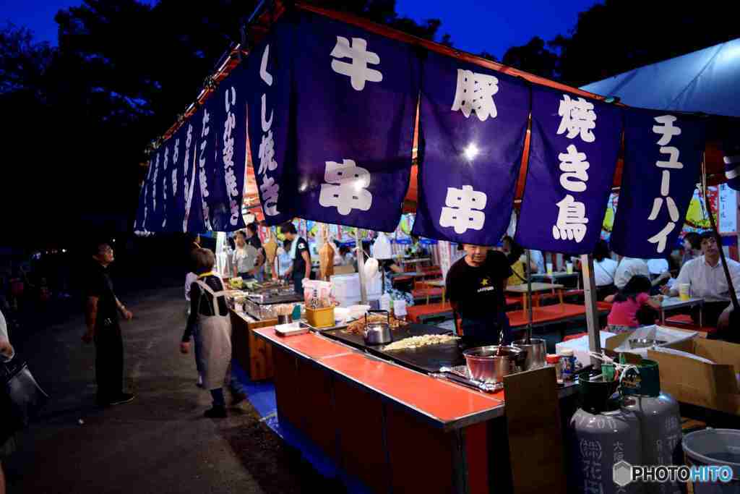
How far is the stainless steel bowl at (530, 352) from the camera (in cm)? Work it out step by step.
Opposite edges: (512, 344), (545, 344)
Physical size ≈ 25.6 cm
Size in pixels = 545 - 512 = 33 px
Focal length ≈ 450 px
Depth = focal length · physical size / size in pixels = 450 · 25.6 / 33 = 349.1 cm
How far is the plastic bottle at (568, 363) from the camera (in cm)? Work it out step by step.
Opposite edges: (567, 349), (567, 381)
Physical size ≈ 25.6 cm
Size in pixels = 381 - 349 = 32 px
Depth = focal length · physical size / size in pixels = 450 · 25.6 / 32 = 360.0 cm
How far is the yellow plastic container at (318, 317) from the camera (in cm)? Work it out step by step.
Opposite edges: (306, 317), (334, 317)
Physical size ≈ 38.4 cm
Size in pixels = 334 - 306 = 28 px
Depth = focal length · physical size / size in pixels = 450 · 38.4 / 28 = 617.1 cm
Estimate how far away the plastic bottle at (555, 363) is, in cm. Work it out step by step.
Opposite edges: (554, 353), (558, 383)
Physical size ≈ 23.1 cm
Size in pixels = √((558 - 554)² + (383 - 353)²) = 30 px
Depth = focal length · physical size / size in pixels = 450 · 23.1 / 30 = 346.5 cm
